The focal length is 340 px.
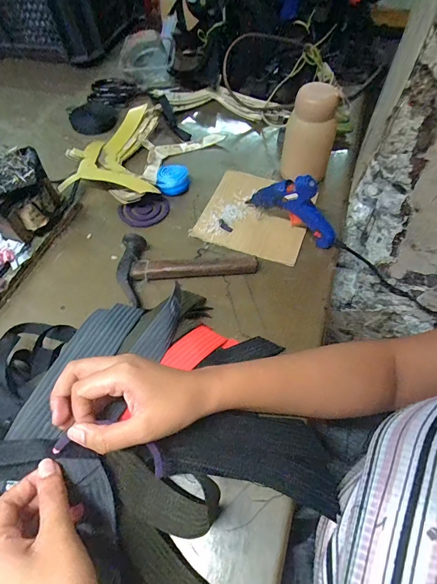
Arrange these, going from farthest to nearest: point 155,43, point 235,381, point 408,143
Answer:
point 155,43 → point 408,143 → point 235,381

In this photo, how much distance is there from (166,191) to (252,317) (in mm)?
258

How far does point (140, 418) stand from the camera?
26.1 cm

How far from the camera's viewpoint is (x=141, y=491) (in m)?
0.290

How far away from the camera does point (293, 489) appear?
1.022 feet

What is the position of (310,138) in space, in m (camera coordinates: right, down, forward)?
(0.137, -0.229, 0.502)

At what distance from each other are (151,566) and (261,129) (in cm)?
66.7

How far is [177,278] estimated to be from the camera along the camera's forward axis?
1.485 feet

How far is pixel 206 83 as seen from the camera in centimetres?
87.2

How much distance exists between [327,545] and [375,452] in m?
0.139

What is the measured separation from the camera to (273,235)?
19.58 inches

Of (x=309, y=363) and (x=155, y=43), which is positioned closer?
(x=309, y=363)

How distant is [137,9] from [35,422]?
3.623 ft

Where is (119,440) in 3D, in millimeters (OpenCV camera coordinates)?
(-74, 111, 251)

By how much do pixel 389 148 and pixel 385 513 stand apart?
33.9cm

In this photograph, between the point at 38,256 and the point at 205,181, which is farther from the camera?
the point at 205,181

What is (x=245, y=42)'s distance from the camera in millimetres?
693

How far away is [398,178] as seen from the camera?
0.378m

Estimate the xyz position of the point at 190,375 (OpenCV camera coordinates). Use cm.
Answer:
(-2.4, 7.3, 29.5)

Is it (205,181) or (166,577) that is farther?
(205,181)

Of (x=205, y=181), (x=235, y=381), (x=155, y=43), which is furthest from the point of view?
(x=155, y=43)

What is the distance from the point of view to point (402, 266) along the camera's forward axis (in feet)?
1.556

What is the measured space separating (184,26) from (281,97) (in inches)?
12.87
